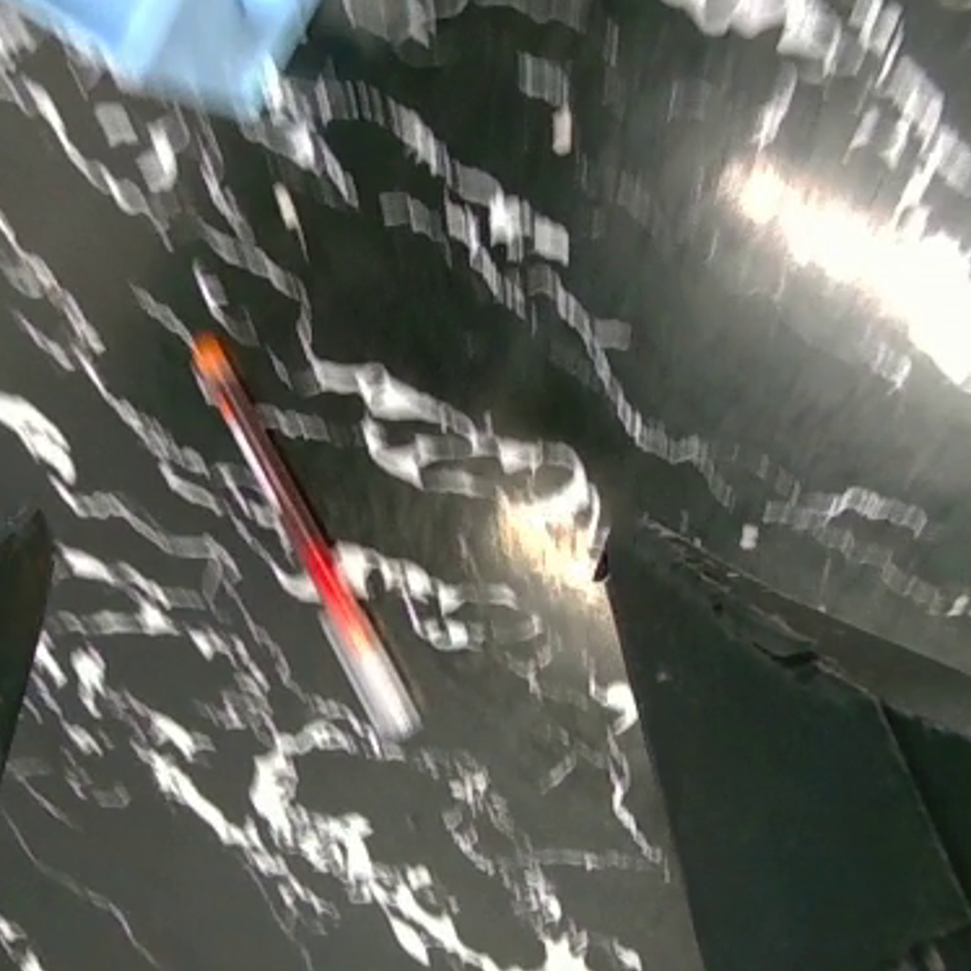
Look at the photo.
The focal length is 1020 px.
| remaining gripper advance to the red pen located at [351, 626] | 8 centimetres |
